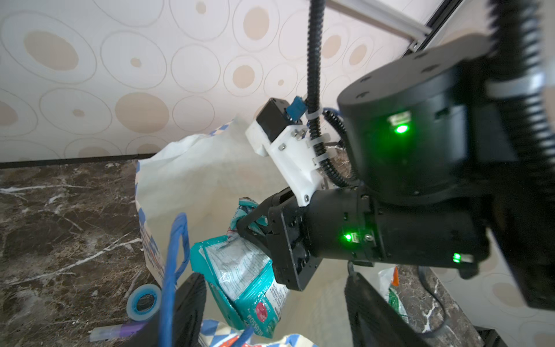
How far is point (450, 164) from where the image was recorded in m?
0.088

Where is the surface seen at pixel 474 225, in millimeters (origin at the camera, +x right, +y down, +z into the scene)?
(106, 26, 103)

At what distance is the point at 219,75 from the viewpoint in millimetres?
459

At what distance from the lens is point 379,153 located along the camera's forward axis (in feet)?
0.315

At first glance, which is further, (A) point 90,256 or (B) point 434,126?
(A) point 90,256

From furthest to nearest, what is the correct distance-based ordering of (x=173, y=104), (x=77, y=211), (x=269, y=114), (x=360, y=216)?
(x=173, y=104)
(x=77, y=211)
(x=269, y=114)
(x=360, y=216)

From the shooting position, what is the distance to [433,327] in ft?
1.625

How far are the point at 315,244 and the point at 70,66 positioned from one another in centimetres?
48.5

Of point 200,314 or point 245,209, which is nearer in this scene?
point 200,314

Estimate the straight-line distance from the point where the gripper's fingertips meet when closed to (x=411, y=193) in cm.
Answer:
8.1

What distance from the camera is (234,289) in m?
0.190

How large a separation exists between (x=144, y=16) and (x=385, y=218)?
17.79 inches

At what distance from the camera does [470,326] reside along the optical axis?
537 millimetres

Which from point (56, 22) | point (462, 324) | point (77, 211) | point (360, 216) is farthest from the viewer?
point (462, 324)

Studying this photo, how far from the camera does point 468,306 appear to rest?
0.600 m

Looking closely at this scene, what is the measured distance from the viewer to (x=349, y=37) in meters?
0.522

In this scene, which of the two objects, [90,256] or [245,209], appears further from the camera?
[90,256]

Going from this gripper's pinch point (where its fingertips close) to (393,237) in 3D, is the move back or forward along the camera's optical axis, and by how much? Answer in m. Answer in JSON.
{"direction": "forward", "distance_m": 0.030}

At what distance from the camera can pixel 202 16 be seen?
0.360m

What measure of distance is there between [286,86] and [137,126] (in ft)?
1.319

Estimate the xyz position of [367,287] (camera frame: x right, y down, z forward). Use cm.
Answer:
(3.9, 4.5, 8.1)

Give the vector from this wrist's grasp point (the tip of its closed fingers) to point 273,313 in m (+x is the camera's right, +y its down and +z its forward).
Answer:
(-0.002, 0.090, 0.112)

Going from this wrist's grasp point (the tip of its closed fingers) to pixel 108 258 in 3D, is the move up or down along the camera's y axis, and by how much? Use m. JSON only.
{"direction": "down", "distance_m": 0.093}

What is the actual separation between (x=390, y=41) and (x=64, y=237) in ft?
2.975

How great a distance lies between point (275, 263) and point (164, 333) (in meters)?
0.105

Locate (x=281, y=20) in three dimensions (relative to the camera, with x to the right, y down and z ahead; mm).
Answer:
(14, -312, 422)

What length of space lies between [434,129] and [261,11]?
43.6cm
